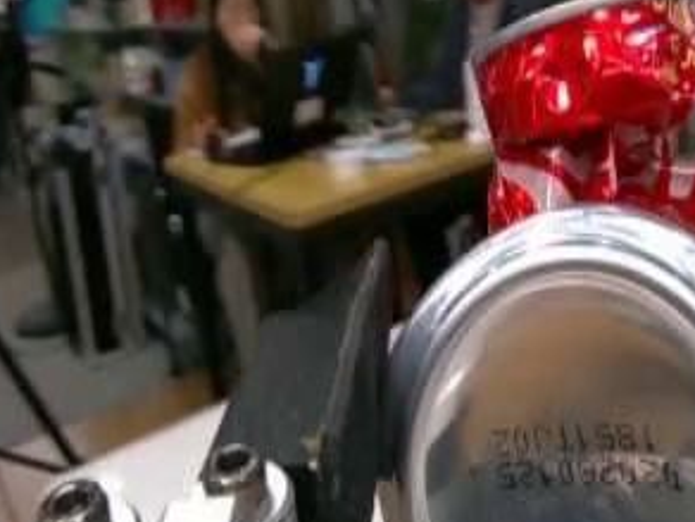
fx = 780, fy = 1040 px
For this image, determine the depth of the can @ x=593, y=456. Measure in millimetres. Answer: ~106 mm
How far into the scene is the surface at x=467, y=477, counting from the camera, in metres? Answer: ~0.112 m
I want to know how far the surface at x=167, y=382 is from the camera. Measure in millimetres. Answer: ~2962 mm
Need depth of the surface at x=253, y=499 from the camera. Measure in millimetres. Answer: ~85 mm
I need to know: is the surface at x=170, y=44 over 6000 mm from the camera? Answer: no
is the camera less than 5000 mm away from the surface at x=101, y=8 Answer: yes
